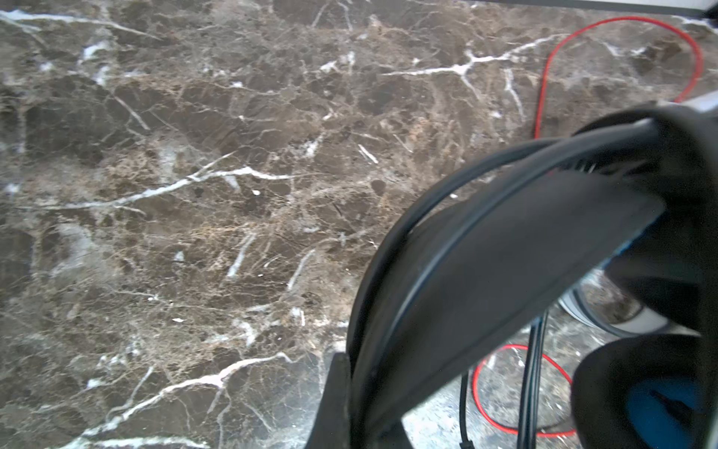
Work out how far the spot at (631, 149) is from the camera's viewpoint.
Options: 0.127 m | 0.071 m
0.071 m
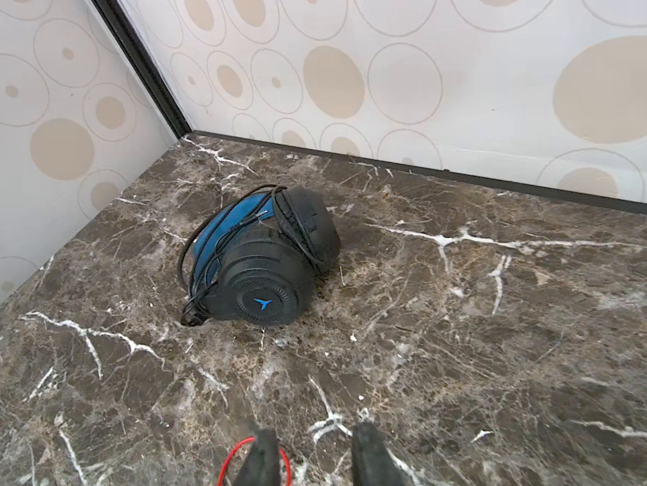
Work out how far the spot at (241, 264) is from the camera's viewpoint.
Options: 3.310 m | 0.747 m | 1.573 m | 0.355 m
0.355 m
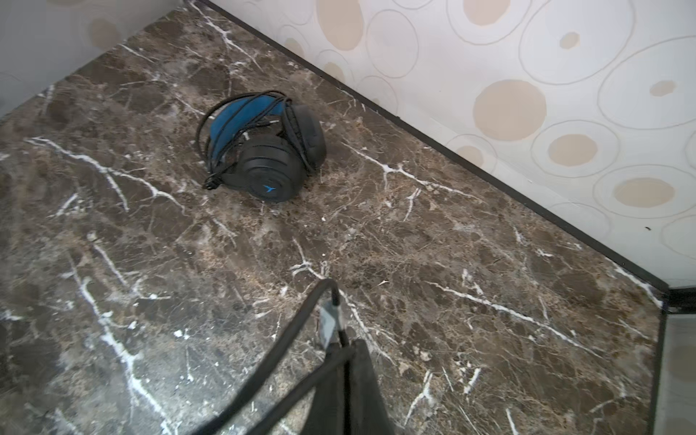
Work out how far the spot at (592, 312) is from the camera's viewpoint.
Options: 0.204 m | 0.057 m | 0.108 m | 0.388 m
0.388 m
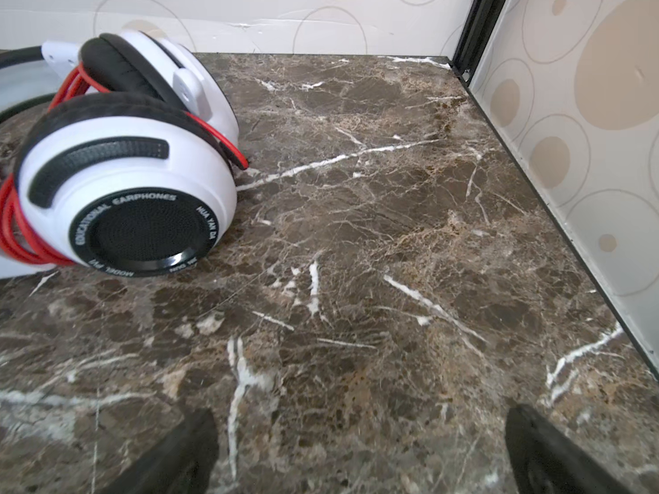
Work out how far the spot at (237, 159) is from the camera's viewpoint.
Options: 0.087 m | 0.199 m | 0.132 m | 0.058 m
0.199 m
